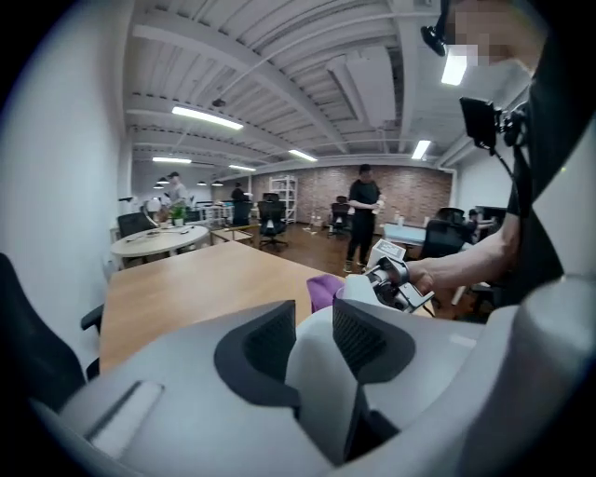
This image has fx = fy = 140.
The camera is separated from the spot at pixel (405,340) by 2 inches.
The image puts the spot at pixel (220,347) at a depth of 2 inches.
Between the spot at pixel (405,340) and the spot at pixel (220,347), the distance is 4 inches.
